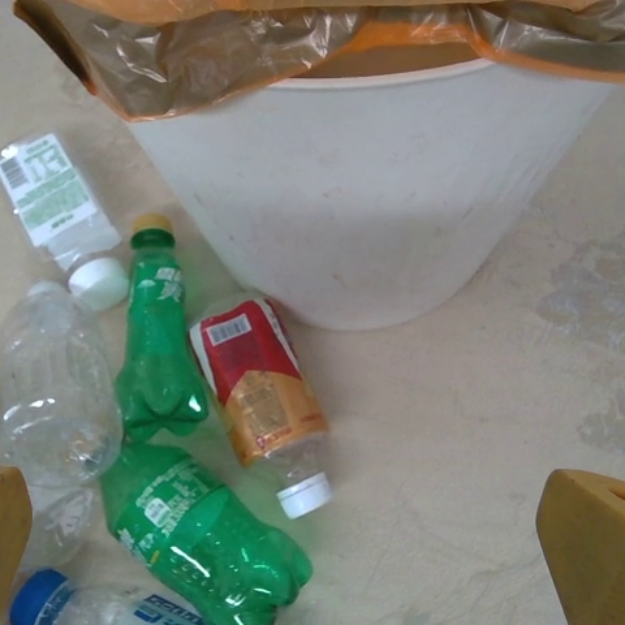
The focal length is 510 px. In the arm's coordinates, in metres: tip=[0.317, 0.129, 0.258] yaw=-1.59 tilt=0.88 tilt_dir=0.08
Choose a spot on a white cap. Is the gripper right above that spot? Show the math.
White cap: at (306, 495)
Going straight down, the gripper lands at: (331, 518)
Error right in the image ≈ -0.012 m
Error up in the image ≈ 0.012 m
Image right, in the arm's axes = (cos(yaw), sin(yaw)) = (cos(-1.59), sin(-1.59)) = (-0.019, -1.000)
Image up, in the arm's axes = (-sin(yaw), cos(yaw)) = (1.000, -0.019)
Move = error right × image right + error up × image up = -0.012 × (-0.019, -1.000) + 0.012 × (1.000, -0.019) = (0.012, 0.012) m
Target = tip + move = (0.317, 0.129) + (0.012, 0.012) = (0.329, 0.141) m
Length of the move = √(0.012² + 0.012²) = 0.017 m
Lined up (within 0.02 m)? 0.017 < 0.02, so yes
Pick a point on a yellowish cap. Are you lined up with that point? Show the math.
Yellowish cap: at (154, 220)
Going straight down, the gripper lands at: (331, 518)
Error right in the image ≈ -0.119 m
Error up in the image ≈ 0.199 m
Image right, in the arm's axes = (cos(yaw), sin(yaw)) = (cos(-1.59), sin(-1.59)) = (-0.019, -1.000)
Image up, in the arm's axes = (-sin(yaw), cos(yaw)) = (1.000, -0.019)
Move = error right × image right + error up × image up = -0.119 × (-0.019, -1.000) + 0.199 × (1.000, -0.019) = (0.201, 0.115) m
Target = tip + move = (0.317, 0.129) + (0.201, 0.115) = (0.518, 0.244) m
Length of the move = √(0.201² + 0.115²) = 0.232 m
Lined up (within 0.02 m)? 0.232 ≥ 0.02, so no
